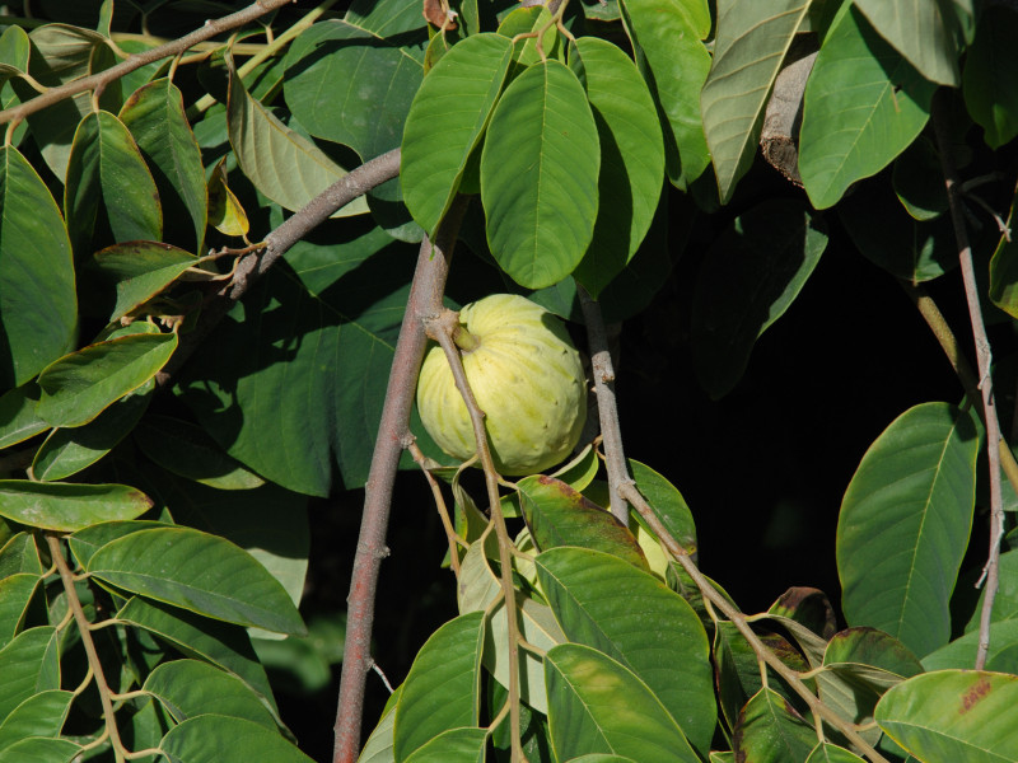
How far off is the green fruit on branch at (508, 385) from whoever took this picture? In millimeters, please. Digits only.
596
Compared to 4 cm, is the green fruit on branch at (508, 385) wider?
Yes
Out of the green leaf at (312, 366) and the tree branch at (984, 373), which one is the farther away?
green leaf
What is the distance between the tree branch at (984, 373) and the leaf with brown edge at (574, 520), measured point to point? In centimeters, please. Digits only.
20.8
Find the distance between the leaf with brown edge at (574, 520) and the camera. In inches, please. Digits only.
21.8
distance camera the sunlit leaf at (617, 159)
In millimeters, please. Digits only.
539
